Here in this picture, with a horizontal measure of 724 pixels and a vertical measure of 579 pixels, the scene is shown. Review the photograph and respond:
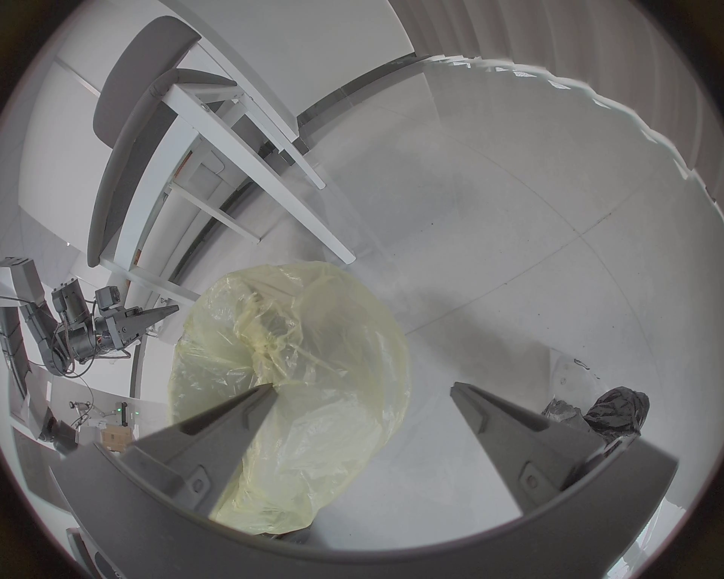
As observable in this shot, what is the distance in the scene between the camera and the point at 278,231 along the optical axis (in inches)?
26.16

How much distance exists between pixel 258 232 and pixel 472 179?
792mm

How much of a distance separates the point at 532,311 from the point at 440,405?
0.622 ft

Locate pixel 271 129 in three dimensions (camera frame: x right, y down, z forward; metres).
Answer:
(-0.250, -0.452, 0.421)

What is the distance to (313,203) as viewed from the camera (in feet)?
2.014

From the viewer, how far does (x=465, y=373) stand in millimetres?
245

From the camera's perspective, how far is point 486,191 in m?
0.327

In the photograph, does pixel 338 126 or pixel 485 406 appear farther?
pixel 338 126

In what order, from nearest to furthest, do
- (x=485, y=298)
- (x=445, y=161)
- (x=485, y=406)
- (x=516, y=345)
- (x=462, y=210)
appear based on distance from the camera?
1. (x=485, y=406)
2. (x=516, y=345)
3. (x=485, y=298)
4. (x=462, y=210)
5. (x=445, y=161)

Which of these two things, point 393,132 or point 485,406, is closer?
point 485,406

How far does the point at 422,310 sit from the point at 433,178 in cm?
31.8

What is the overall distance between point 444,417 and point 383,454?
4.50 inches

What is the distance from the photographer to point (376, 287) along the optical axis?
1.217 feet

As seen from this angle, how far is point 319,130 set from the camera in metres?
0.991

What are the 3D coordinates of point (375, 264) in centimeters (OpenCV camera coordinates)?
(3.0, -5.4, 39.4)

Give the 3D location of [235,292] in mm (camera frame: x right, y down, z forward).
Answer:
(-108, 2, 151)

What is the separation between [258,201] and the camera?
0.932 meters

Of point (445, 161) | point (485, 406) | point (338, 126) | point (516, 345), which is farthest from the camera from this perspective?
point (338, 126)

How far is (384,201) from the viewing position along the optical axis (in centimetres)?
45.1

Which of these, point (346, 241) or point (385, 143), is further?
point (385, 143)

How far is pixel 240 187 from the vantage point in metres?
0.887

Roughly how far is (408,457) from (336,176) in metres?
0.763

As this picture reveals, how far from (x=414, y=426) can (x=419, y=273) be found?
25.0 centimetres
